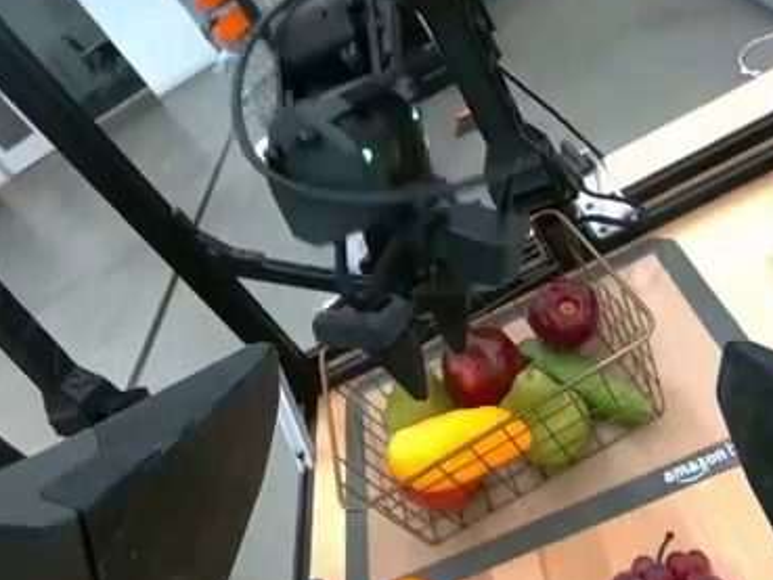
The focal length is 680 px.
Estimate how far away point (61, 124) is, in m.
0.62
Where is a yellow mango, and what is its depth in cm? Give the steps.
Pixel: (422, 444)
Endpoints: (391, 468), (525, 427)
Size in the image = sqrt((525 - 391)**2 + (468 - 427)**2) = 140 px
Actual size ~ 11.1 cm
Distance = focal length * actual size / size in the image = 680 * 11.1 / 140 = 53.9 cm
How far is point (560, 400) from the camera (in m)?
0.56
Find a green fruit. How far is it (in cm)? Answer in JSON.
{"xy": [619, 403], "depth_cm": 58.1}
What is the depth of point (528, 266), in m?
0.79
